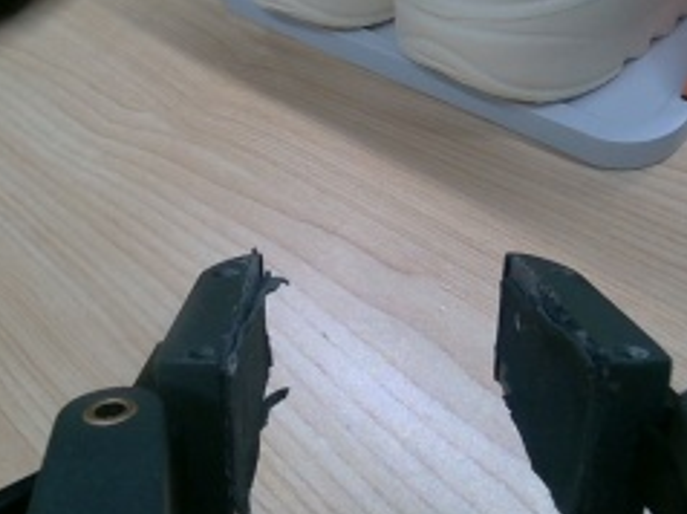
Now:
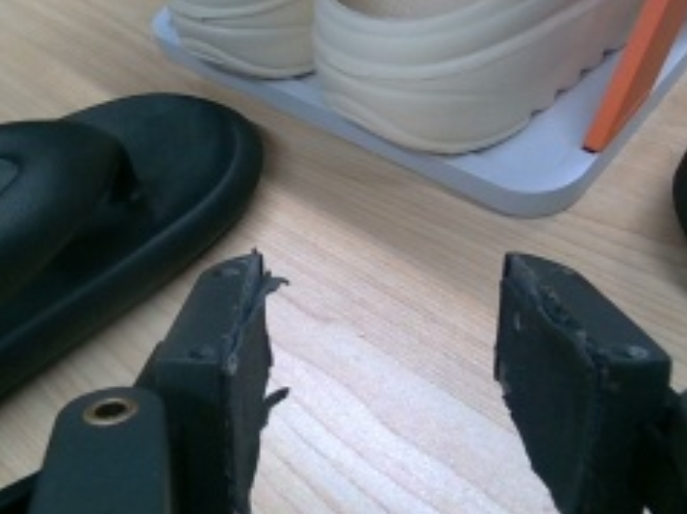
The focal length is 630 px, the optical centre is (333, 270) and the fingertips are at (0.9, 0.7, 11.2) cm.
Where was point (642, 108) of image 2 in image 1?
out of view
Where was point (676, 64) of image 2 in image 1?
out of view
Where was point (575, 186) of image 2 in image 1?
[673, 137]
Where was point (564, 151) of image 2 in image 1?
[661, 100]
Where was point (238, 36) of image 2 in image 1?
out of view
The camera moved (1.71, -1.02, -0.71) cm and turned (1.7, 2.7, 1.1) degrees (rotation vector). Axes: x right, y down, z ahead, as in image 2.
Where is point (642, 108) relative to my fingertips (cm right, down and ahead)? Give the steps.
Same point in image 1: out of view, so can't triangulate
Estimated depth ≈ 23.4 cm
Right of the camera = (x - centre x) × depth / focal length = (642 - 333) × 23.4 / 630 = 11.5 cm
Down from the camera = (y - centre y) × depth / focal length = (108 - 270) × 23.4 / 630 = -6.0 cm
Offset = (right, down, depth) - fingertips = (11.5, -6.0, 23.4) - (0.9, 0.7, 11.2) = (10.6, -6.7, 12.2) cm
Between the fingers? no
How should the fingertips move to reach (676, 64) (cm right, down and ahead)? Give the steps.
Same point in image 1: out of view, so can't triangulate
Estimated depth ≈ 24.5 cm
Right of the camera ≈ 13.5 cm
Down from the camera ≈ -8.1 cm
Offset = (right, down, depth) - fingertips = (13.5, -8.1, 24.5) - (0.9, 0.7, 11.2) = (12.6, -8.8, 13.3) cm
Between the fingers? no
